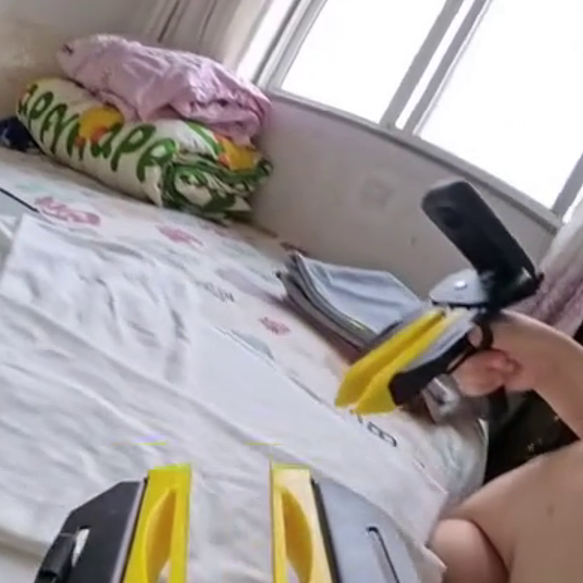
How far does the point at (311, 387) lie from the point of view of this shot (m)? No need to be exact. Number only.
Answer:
0.54
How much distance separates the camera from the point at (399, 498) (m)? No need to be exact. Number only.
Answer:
0.39
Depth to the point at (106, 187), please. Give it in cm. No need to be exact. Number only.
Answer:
152
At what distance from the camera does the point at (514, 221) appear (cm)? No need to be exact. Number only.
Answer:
155
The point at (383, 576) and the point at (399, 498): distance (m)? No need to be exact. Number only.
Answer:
0.37
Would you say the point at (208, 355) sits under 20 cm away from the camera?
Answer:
nope
